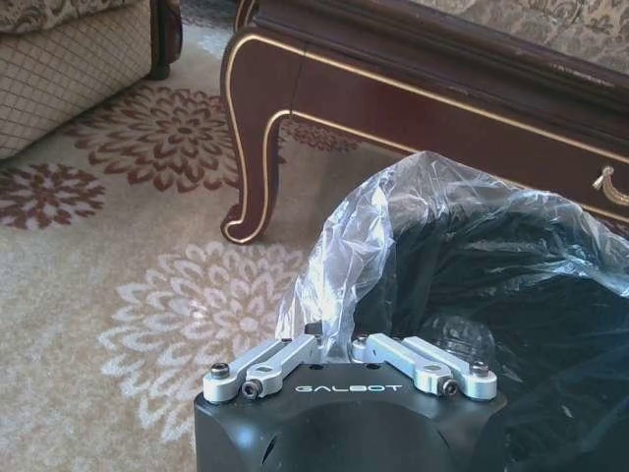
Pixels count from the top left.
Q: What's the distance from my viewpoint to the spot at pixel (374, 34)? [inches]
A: 20.6 inches.
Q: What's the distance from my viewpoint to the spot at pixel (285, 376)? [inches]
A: 6.0 inches.
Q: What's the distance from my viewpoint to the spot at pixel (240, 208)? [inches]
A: 30.4 inches.
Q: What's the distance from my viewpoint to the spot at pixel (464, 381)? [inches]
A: 5.5 inches.
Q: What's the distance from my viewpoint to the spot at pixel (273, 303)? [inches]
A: 28.5 inches.
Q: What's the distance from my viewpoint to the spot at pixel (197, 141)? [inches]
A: 42.3 inches.
